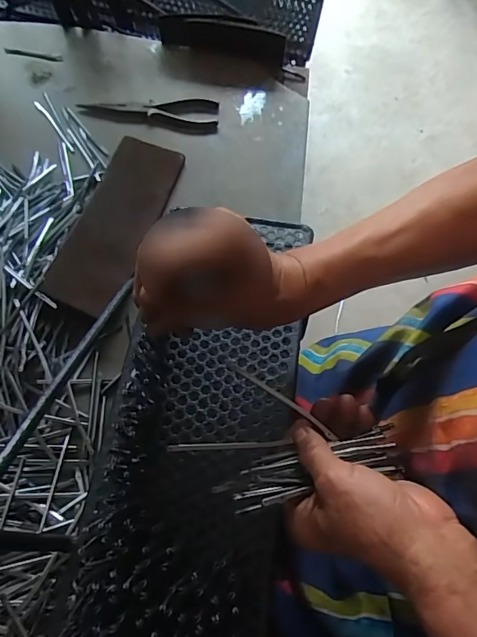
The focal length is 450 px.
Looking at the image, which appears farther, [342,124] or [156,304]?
[342,124]

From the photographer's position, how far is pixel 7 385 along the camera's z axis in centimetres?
44.4

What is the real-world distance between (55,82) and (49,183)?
0.19 meters

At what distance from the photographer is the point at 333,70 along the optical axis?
4.901 ft

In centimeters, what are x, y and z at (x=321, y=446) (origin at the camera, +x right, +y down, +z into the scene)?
(5.5, 8.3, 29.4)

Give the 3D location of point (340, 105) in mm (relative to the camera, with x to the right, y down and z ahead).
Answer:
(318, -661, 1396)

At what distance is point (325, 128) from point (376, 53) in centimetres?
38.8

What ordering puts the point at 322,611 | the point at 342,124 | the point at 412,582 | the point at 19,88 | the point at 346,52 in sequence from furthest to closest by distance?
the point at 346,52, the point at 342,124, the point at 19,88, the point at 322,611, the point at 412,582

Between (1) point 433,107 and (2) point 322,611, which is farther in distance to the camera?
(1) point 433,107

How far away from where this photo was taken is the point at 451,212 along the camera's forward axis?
0.32 meters

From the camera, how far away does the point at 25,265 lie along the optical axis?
0.48 metres

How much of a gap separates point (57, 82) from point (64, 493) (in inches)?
21.73

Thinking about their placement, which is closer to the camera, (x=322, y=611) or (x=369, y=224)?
(x=369, y=224)

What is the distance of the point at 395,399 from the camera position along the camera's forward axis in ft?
1.28

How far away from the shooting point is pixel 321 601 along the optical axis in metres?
0.39

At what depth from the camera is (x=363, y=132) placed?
4.406 ft

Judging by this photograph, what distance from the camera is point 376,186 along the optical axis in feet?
4.04

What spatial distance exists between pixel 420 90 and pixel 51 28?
3.958ft

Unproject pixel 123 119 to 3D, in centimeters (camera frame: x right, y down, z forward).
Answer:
(-15.7, -27.1, 61.3)

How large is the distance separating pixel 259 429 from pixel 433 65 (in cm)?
160.5

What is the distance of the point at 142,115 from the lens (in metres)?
0.61

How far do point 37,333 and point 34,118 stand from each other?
32.7 centimetres

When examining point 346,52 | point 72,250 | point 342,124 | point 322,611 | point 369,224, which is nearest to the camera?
point 369,224
